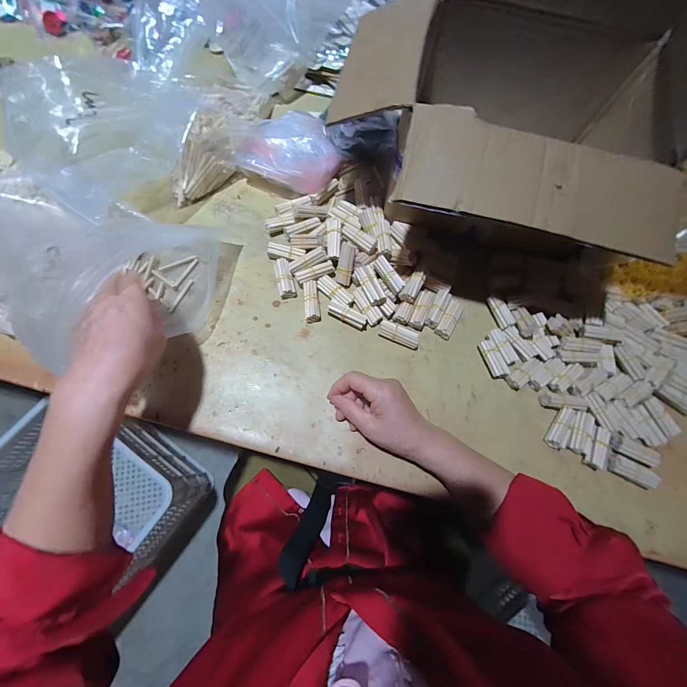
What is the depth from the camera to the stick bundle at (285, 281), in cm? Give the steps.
Edges: (281, 258), (289, 298)
Real span parallel to the image plane ≈ 5.9 cm
Span in the image = √((289 − 281)² + (298 − 258)²) = 41 px
Focal length ≈ 310 px
Distance = focal length × real span ÷ span in the image = 310 × 5.9 ÷ 41 = 44.6 cm
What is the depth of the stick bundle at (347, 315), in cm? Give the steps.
Edges: (328, 305), (367, 325)
Real span parallel to the image plane ≈ 6.1 cm
Span in the image = √((367 − 328)² + (325 − 305)²) = 44 px
Distance = focal length × real span ÷ span in the image = 310 × 6.1 ÷ 44 = 43.0 cm
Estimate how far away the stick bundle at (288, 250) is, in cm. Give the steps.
Edges: (267, 247), (304, 255)
Real span parallel to the image plane ≈ 5.7 cm
Span in the image = √((304 − 267)² + (255 − 247)²) = 38 px
Distance = focal length × real span ÷ span in the image = 310 × 5.7 ÷ 38 = 46.5 cm
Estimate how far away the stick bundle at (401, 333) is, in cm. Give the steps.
Edges: (379, 326), (419, 342)
Real span parallel to the image plane ≈ 6.0 cm
Span in the image = √((419 − 379)² + (342 − 326)²) = 43 px
Distance = focal length × real span ÷ span in the image = 310 × 6.0 ÷ 43 = 43.3 cm
